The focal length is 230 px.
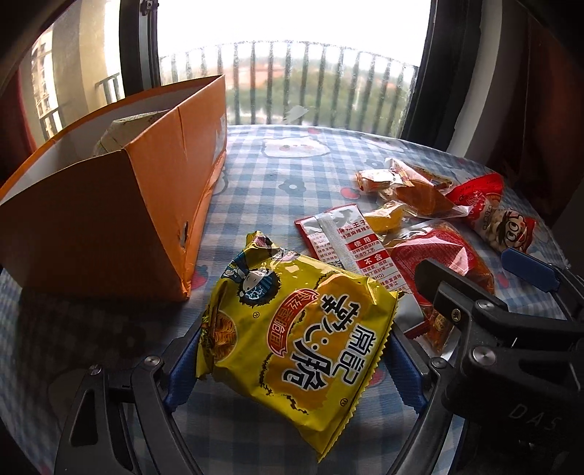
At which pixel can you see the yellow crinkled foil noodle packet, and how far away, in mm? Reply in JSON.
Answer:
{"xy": [295, 333], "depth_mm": 87}

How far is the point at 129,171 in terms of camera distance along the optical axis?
65 millimetres

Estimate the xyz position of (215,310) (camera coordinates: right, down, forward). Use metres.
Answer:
(-0.035, 0.024, 0.092)

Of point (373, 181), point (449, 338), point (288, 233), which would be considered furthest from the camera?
point (373, 181)

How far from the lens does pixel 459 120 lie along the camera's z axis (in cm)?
40.9

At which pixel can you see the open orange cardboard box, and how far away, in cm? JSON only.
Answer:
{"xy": [109, 227], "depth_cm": 8.2}

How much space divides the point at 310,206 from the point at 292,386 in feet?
0.578

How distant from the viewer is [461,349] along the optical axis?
51 mm

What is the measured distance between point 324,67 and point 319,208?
48.4cm

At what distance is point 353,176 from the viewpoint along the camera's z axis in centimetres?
26.8

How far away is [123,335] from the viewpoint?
12.1cm

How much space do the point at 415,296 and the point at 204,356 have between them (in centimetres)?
14.8

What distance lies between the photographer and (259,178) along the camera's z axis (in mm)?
248

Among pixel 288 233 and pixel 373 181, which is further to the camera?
pixel 373 181

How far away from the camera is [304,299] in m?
0.095

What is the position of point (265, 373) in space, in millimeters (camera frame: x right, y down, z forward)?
(-12, 46, 79)

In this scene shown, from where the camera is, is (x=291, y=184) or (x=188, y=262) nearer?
(x=188, y=262)

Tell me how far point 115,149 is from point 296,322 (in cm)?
18.2

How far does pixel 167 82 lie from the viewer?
40.8 cm
